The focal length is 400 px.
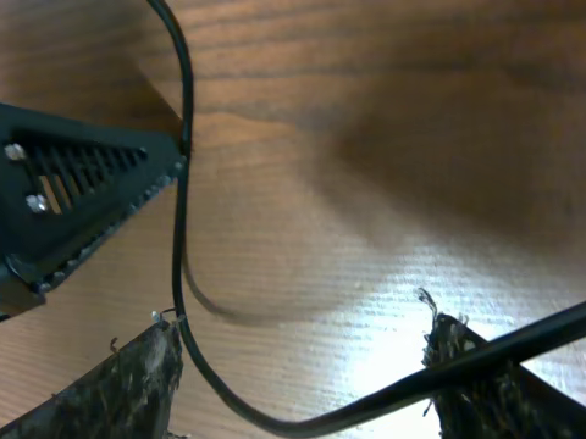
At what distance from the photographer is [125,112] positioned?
0.666 feet

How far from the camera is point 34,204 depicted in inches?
5.30

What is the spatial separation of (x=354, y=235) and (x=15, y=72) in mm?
231

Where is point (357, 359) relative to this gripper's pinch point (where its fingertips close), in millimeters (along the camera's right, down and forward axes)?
(27, 23, 67)

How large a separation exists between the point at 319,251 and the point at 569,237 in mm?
87

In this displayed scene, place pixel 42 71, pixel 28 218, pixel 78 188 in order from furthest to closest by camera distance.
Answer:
pixel 42 71 > pixel 78 188 > pixel 28 218

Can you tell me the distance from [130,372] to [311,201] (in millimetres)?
105

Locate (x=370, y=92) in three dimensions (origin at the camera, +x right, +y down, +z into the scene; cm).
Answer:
(3.0, -4.9, 15.1)

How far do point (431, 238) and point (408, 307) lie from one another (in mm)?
28

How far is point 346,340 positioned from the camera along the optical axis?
0.163 meters

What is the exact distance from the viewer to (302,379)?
0.568 ft

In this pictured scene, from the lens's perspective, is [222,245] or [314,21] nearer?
[314,21]

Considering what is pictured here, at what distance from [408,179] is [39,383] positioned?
262 mm

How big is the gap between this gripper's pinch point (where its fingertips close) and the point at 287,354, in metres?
0.084

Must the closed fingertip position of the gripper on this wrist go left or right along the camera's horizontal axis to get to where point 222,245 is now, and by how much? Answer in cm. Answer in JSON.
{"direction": "left", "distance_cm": 3.2}

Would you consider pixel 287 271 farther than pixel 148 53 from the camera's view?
No

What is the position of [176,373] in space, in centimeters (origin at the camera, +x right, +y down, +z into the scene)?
(-2.8, 3.7, 9.4)

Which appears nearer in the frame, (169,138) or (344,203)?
(344,203)

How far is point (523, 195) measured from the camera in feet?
0.434

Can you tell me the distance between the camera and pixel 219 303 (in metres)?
0.188

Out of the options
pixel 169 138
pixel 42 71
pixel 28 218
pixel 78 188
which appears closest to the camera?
pixel 28 218

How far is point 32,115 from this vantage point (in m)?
0.145

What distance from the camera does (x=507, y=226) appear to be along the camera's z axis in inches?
5.32

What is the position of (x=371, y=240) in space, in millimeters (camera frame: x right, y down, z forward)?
(31, 8, 155)

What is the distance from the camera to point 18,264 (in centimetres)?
12.5

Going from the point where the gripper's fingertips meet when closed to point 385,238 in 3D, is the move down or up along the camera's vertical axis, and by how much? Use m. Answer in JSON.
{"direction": "up", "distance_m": 0.027}
